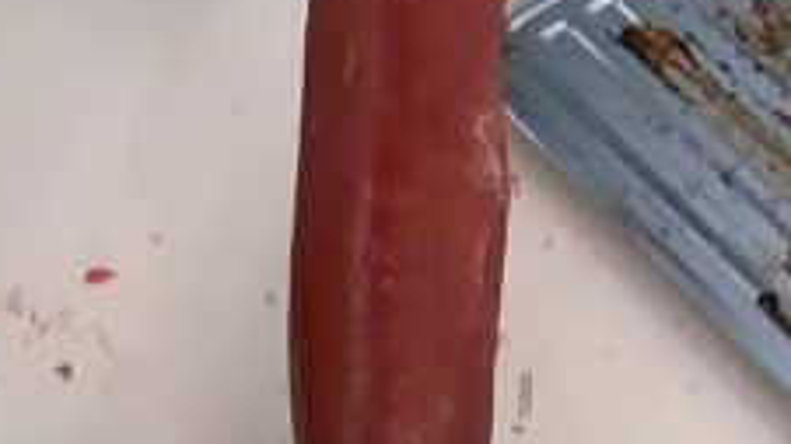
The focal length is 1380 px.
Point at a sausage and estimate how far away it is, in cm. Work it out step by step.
Pixel: (400, 148)
Edge pixels: (292, 378), (491, 383)
Apparent size = sqrt((491 - 292)^2 + (383 - 378)^2) = 199 px
True size ≈ 1.3 cm
Distance = focal length * true size / apparent size = 1380 * 1.3 / 199 = 9.0 cm
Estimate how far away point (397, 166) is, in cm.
9.2
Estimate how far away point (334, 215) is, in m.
0.093
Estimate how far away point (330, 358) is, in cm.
9.0
